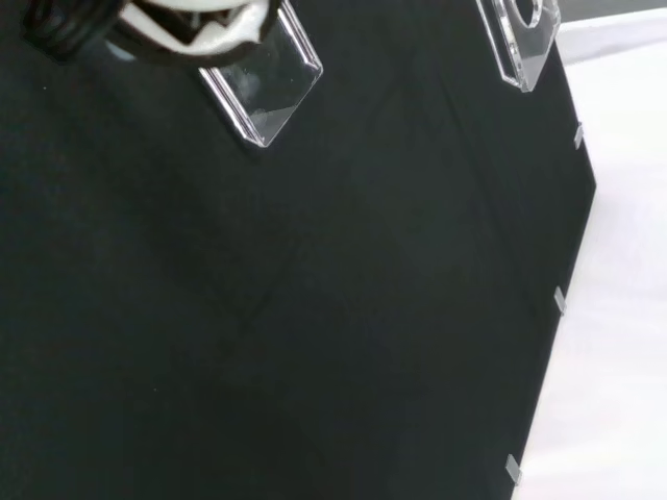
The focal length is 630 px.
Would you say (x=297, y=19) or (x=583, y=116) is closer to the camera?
(x=297, y=19)

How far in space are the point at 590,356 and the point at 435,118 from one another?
16.15 inches

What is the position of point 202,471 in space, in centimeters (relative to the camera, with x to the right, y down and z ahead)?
(-8.1, 13.4, 38.9)

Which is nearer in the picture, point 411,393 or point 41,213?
point 41,213

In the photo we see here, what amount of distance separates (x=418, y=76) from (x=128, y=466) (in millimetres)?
425

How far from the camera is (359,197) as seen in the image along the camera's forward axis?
1.716 ft

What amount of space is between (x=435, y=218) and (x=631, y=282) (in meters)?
0.417

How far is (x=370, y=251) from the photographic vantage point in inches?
21.10

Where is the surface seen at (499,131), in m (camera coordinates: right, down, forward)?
(0.192, -0.141, 0.753)

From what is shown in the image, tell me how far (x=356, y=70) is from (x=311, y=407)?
0.893 feet

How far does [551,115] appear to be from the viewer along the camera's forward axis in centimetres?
89.6

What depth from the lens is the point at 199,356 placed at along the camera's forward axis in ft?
1.271

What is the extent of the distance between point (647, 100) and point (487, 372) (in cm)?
72.9

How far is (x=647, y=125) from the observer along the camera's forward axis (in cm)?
111.8

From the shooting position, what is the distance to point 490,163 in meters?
0.733

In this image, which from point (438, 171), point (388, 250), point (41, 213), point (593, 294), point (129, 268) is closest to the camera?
point (41, 213)

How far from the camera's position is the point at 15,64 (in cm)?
30.2

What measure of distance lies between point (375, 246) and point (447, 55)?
9.27 inches

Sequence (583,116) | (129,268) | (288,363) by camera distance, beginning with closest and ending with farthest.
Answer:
(129,268) < (288,363) < (583,116)

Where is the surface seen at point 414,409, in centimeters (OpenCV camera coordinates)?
(7.2, 14.7, 59.0)

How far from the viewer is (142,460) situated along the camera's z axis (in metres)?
0.355

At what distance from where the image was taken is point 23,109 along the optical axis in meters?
0.305

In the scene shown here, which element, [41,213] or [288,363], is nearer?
[41,213]
